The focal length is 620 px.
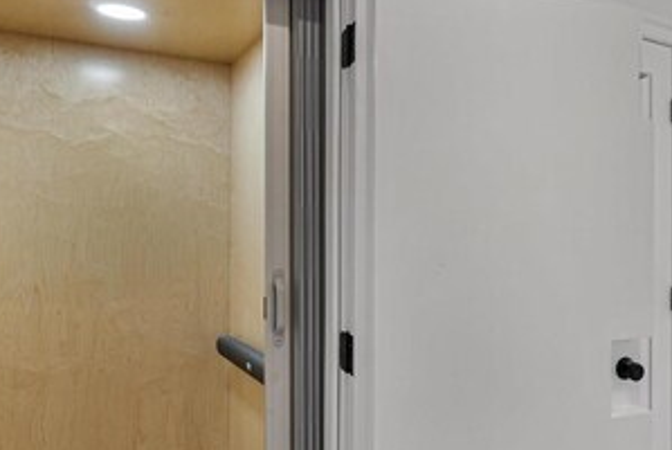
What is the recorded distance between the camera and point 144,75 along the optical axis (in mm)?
2923

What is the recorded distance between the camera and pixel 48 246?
110 inches

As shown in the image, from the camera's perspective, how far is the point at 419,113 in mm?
1530

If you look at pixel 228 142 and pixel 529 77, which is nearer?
pixel 529 77

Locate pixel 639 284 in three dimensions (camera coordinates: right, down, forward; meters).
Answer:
(0.90, 0.18, 1.69)

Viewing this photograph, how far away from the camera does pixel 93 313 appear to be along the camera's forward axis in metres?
2.86

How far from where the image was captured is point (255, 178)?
273 centimetres

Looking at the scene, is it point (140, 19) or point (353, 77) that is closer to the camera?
point (353, 77)

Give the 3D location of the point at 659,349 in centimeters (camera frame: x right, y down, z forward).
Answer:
(121, 47, 212)

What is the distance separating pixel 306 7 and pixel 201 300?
1635 mm

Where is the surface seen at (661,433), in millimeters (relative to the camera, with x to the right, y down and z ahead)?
(1227, 789, 2130)

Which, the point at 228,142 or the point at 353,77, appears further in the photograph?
the point at 228,142

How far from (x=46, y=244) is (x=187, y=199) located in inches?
22.1

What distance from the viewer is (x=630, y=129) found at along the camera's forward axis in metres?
1.69

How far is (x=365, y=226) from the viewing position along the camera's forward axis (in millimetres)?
1545

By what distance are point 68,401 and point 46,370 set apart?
0.16 metres

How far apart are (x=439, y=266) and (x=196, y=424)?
1.83 metres

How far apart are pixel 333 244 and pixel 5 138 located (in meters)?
1.70

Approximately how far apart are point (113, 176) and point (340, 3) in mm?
1577

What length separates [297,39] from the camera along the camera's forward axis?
1733 mm

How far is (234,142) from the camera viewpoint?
2.98 m
